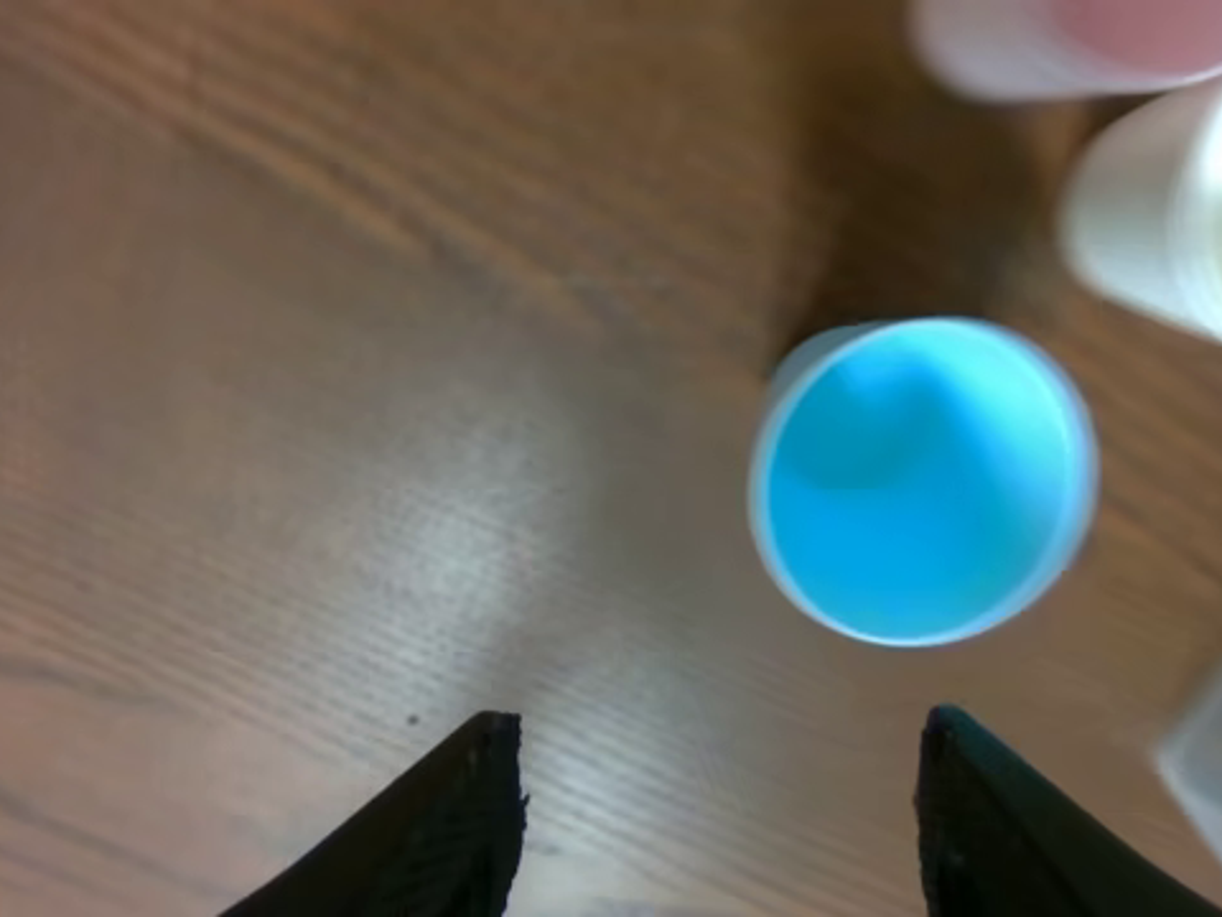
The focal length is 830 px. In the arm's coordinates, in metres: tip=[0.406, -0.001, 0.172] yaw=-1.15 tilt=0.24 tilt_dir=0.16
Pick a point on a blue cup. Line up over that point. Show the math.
Blue cup: pixel (925, 459)
Spot straight below the gripper: (662, 437)
Error right in the picture ≈ 0.083 m
Error up in the picture ≈ -0.004 m
Picture right, in the arm's axes = (cos(yaw), sin(yaw)) = (cos(-1.15), sin(-1.15)) = (0.408, -0.913)
Picture up, in the arm's axes = (-sin(yaw), cos(yaw)) = (0.913, 0.408)
Move = error right × picture right + error up × picture up = 0.083 × (0.408, -0.913) + (-0.004) × (0.913, 0.408) = (0.030, -0.077) m
Goal = tip + move = (0.406, -0.001) + (0.030, -0.077) = (0.436, -0.078) m
Length of the move = √(0.030² + (-0.077)²) = 0.083 m
Already lined up (within 0.02 m)? 0.083 ≥ 0.02, so no
